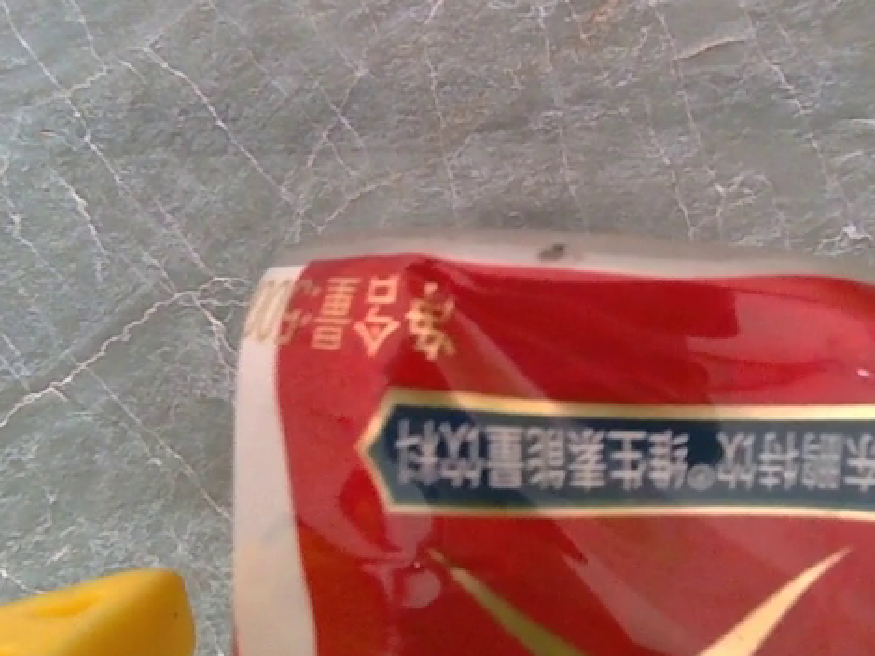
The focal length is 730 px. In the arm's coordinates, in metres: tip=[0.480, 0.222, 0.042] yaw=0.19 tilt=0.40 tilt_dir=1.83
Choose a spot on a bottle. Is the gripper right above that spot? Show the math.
Bottle: at (607, 545)
Going straight down, the gripper lands at: (527, 547)
Error right in the picture ≈ 0.006 m
Error up in the picture ≈ 0.023 m
Picture right, in the arm's axes = (cos(yaw), sin(yaw)) = (cos(0.19), sin(0.19)) = (0.982, 0.189)
Picture up, in the arm's axes = (-sin(yaw), cos(yaw)) = (-0.189, 0.982)
Move = error right × picture right + error up × picture up = 0.006 × (0.982, 0.189) + 0.023 × (-0.189, 0.982) = (0.002, 0.024) m
New position = tip + move = (0.480, 0.222) + (0.002, 0.024) = (0.482, 0.246) m
Length of the move = √(0.002² + 0.024²) = 0.024 m
Lined up (within 0.02 m)? 0.024 ≥ 0.02, so no
